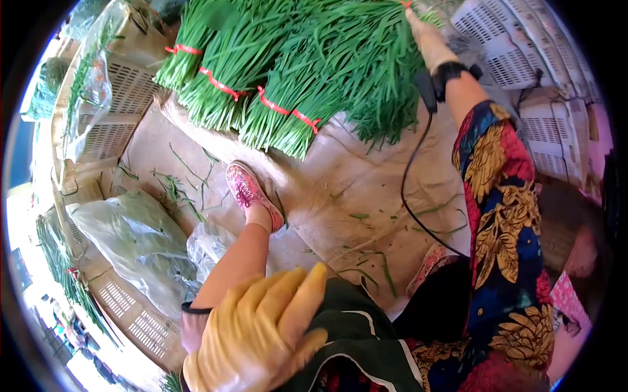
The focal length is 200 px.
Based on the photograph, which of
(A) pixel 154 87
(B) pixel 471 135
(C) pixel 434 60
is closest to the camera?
(B) pixel 471 135

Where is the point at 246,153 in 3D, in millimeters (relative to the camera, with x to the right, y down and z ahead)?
(-192, -138, 554)

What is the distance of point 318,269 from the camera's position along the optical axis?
158 mm

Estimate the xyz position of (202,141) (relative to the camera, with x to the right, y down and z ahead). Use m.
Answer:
(-0.354, -0.192, 0.557)

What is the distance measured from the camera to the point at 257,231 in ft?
1.477

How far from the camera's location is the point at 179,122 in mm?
530

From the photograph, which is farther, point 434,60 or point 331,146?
point 331,146

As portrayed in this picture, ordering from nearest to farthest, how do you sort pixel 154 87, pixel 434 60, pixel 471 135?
pixel 471 135 < pixel 434 60 < pixel 154 87

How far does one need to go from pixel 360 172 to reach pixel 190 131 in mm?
561

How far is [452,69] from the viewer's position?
184 mm

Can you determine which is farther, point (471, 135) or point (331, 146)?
point (331, 146)

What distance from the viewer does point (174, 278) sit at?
1.810 ft

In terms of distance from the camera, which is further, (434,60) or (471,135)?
(434,60)

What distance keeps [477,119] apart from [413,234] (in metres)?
0.530

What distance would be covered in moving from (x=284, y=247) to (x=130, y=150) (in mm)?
810

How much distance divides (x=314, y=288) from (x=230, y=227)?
22.39 inches

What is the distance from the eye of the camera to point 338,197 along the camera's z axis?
0.588m

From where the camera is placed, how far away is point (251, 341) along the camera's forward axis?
0.111 metres

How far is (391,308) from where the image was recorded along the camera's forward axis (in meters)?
0.693

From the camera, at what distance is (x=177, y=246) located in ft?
1.819

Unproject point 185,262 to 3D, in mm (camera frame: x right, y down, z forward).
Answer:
(-452, 220, 584)

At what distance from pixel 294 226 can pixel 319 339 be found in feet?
1.524

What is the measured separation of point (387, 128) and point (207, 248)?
0.603 m
